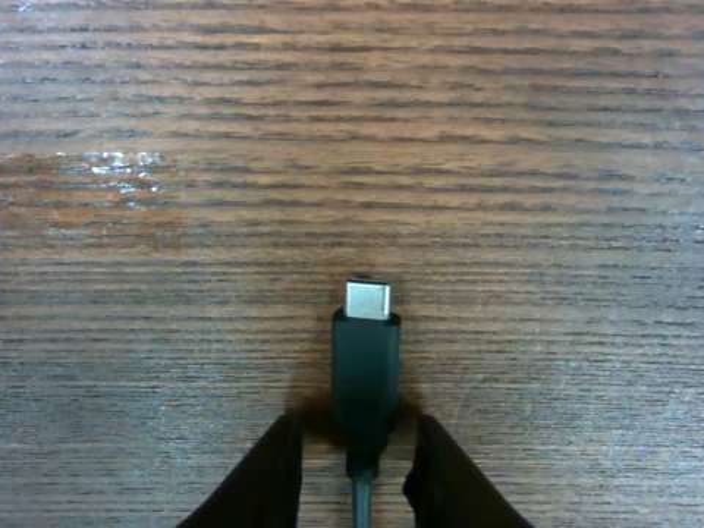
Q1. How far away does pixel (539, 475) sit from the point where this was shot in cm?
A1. 10.0 centimetres

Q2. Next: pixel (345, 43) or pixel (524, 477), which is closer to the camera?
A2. pixel (345, 43)

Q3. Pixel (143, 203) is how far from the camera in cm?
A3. 8.4 centimetres

